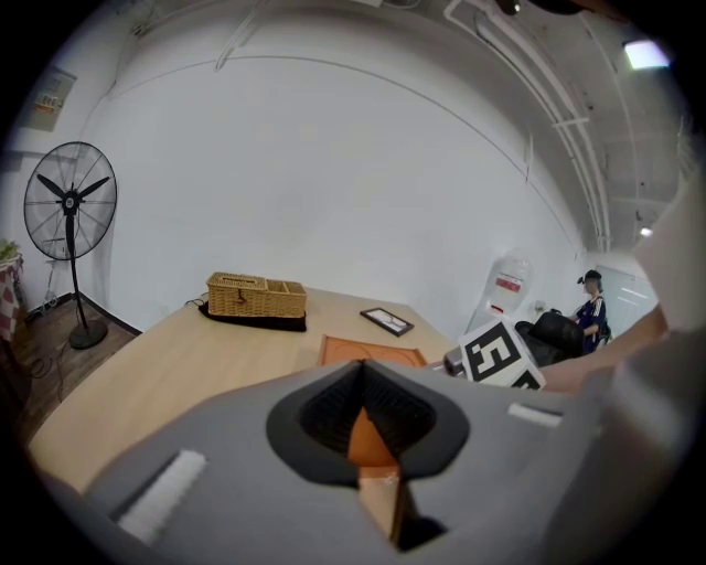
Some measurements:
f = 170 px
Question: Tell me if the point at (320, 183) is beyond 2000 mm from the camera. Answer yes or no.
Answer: No

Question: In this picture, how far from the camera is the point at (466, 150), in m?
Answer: 0.815 m

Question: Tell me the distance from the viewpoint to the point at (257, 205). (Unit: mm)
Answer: 711 mm

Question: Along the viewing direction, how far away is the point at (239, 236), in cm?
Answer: 73.2 cm

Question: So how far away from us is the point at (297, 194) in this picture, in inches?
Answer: 29.0 in

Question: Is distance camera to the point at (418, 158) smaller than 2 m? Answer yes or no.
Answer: Yes

